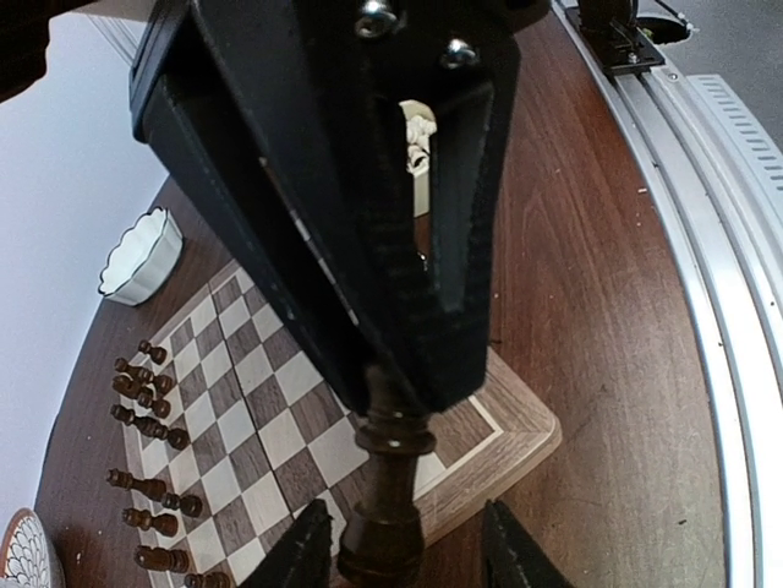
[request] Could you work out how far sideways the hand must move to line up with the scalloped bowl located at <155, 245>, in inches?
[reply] 11.4 in to the left or so.
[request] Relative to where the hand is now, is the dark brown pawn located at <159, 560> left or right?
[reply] That's left.
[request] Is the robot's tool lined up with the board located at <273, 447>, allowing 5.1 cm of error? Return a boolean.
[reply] False
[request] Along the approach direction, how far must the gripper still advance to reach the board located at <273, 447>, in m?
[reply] About 0.113 m, forward only.
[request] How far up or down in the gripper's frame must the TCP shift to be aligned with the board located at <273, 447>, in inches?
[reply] The TCP, moving up or down in the gripper's own frame to center on the board located at <273, 447>, needs to go 3.5 in down.
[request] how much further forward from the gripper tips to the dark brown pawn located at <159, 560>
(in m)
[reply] Approx. 0.046 m.
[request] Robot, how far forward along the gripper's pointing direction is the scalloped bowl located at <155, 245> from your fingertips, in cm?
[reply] Roughly 34.0 cm.
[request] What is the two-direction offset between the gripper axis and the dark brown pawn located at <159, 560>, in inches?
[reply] Go 6.1 in to the left and 5.4 in down.
